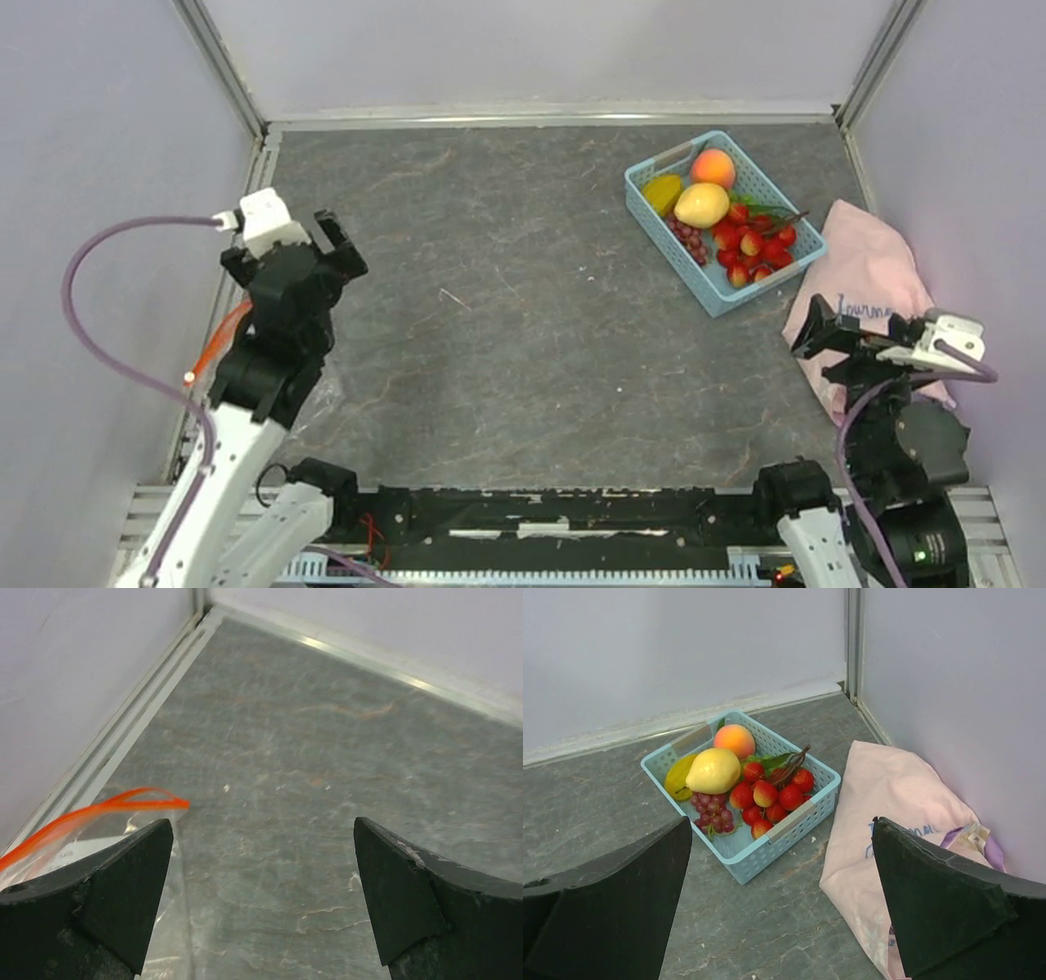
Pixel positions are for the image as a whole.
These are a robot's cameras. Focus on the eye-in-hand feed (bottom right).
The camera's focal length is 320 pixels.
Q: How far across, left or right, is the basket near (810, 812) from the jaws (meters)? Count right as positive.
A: +0.040
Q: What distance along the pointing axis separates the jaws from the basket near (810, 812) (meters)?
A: 0.181
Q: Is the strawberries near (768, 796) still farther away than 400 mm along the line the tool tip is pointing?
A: no
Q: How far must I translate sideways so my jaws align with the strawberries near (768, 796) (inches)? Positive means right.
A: -0.8
